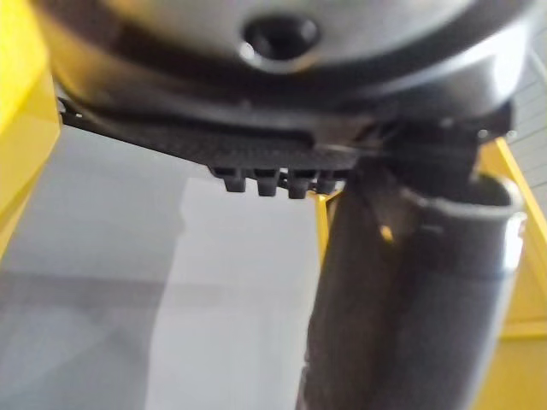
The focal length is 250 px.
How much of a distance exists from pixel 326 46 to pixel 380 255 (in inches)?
1.52

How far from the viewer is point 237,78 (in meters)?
0.044

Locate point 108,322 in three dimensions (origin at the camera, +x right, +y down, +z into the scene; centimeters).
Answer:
(-47.5, 27.8, 69.5)

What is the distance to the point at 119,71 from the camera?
45 mm

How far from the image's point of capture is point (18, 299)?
61.9cm

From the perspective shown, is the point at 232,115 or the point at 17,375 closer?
the point at 232,115

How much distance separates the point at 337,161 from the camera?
0.062 meters

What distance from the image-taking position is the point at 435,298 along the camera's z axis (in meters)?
0.044

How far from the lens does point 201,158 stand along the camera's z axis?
0.066 metres

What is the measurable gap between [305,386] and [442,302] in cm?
5.4

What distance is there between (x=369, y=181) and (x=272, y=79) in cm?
2.8

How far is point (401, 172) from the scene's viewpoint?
0.049 m

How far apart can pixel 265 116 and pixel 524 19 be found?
1.71 inches

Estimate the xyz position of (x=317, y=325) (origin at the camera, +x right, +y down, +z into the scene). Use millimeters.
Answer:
(9, 29, 69)

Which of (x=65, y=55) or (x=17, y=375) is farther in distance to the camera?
(x=17, y=375)

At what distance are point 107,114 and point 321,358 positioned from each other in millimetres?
75

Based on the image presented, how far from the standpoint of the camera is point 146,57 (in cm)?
4.3

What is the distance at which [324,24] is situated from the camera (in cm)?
4.0

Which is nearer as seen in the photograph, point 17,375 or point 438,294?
point 438,294

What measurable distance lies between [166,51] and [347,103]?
32 millimetres

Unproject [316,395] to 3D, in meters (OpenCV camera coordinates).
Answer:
(0.009, 0.049, 0.071)
